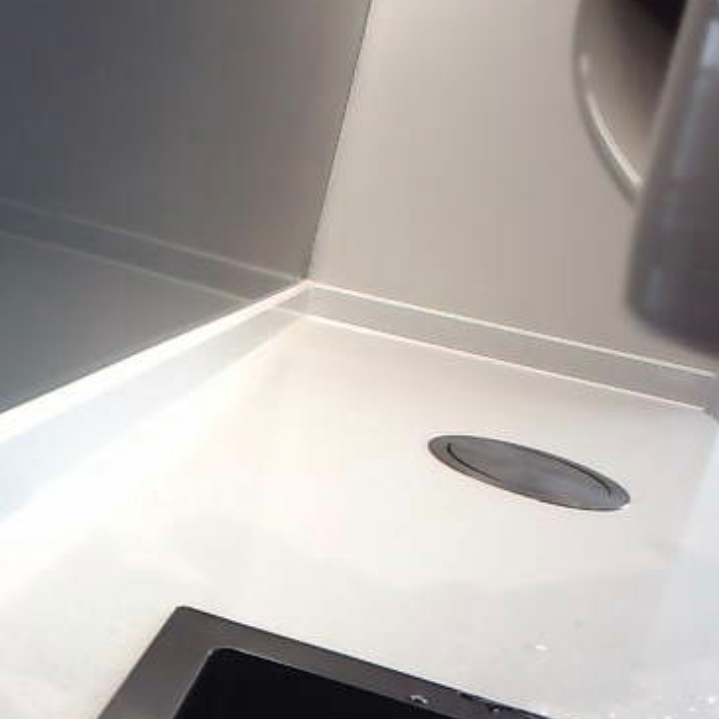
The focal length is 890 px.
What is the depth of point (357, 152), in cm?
123.4
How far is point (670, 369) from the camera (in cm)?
123.1
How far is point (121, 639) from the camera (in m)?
0.386
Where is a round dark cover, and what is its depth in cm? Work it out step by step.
Position in the image: (528, 473)
Opposite edges: (431, 442), (626, 502)
Size in the image = √((626 - 431)² + (502 - 442)²) = 204 px
Actual size ≈ 16.5 cm
Distance = focal length × actual size / size in the image = 890 × 16.5 / 204 = 72.0 cm
